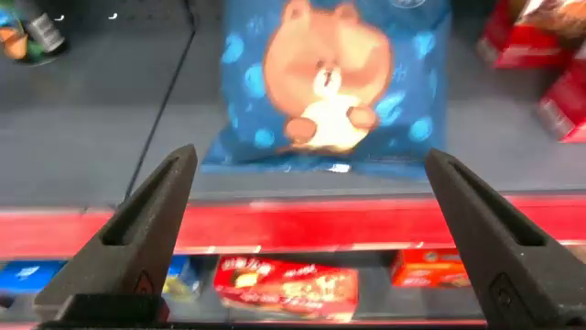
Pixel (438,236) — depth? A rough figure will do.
21 cm
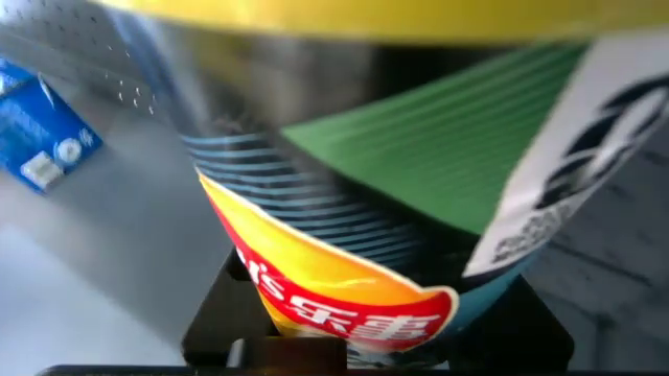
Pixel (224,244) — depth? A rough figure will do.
31 cm
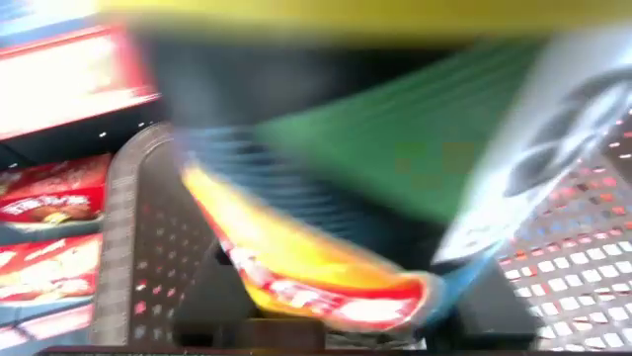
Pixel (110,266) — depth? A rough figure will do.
16 cm
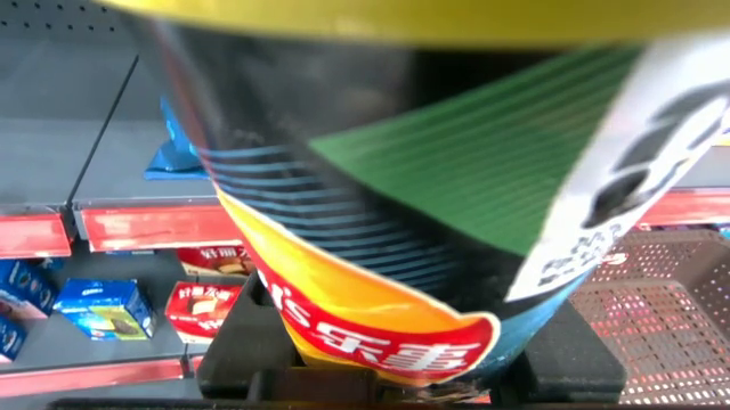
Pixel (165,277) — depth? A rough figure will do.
65 cm
